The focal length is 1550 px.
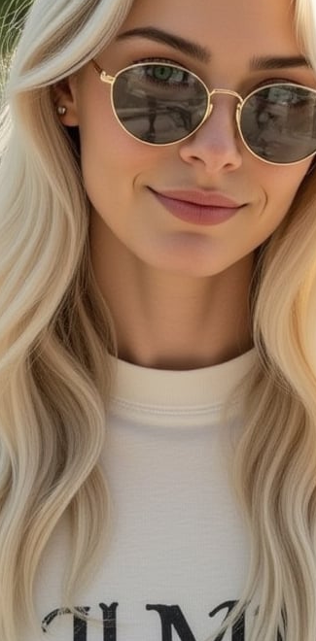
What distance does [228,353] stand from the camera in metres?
2.40

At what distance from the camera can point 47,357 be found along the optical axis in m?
2.36

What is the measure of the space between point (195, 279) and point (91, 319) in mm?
193

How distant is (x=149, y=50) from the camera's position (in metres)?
2.16

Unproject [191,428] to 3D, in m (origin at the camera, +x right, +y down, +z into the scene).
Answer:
(0.05, 0.16, 2.32)

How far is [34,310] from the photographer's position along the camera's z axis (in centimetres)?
235

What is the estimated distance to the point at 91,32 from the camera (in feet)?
7.06

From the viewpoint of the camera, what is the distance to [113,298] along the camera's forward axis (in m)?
2.40

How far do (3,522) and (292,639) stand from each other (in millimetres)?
433

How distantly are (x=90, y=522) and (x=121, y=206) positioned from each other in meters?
0.45

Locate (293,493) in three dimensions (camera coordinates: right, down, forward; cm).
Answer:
(20, 25, 226)

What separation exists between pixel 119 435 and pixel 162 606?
0.29 m

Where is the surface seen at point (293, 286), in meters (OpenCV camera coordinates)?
(0.20, -0.05, 2.35)

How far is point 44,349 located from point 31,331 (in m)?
0.05

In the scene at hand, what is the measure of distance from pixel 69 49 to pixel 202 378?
0.53 metres

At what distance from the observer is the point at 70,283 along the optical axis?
2394 millimetres

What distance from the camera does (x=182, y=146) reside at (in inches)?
85.0

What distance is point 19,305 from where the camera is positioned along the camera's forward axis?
2331 millimetres
